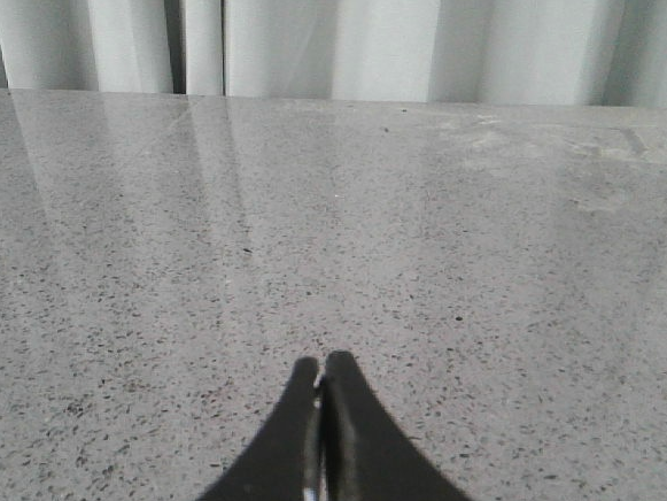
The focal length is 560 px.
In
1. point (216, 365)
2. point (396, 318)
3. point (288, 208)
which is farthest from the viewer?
point (288, 208)

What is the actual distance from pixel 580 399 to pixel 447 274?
100 mm

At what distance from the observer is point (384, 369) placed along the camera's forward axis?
9.41 inches

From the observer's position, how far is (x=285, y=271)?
0.308 meters

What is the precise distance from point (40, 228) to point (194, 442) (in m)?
0.212

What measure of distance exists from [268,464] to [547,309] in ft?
0.771

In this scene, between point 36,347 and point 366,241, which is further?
point 366,241

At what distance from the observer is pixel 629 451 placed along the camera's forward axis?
0.670 feet

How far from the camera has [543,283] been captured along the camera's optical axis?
0.303 metres

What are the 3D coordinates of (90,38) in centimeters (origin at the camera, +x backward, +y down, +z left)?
(-64.0, -24.1, 27.7)

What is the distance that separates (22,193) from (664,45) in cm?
62.7

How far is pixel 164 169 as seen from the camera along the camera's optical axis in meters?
0.439

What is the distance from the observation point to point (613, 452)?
204 millimetres

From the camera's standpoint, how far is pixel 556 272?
31.3 cm

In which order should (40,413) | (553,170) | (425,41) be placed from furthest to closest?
(425,41)
(553,170)
(40,413)

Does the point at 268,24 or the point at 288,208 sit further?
the point at 268,24

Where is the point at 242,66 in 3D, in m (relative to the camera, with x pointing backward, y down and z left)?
(-0.625, -0.205, 0.101)

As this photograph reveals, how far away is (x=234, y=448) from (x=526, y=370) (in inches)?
4.88

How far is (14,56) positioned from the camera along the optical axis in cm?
63.8

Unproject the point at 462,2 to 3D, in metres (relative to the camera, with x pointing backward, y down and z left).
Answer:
(-0.588, -0.256, -0.133)

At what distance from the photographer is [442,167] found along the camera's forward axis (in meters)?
0.455

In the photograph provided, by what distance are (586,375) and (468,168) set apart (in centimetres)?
24.4

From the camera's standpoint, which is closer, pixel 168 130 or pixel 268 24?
pixel 168 130
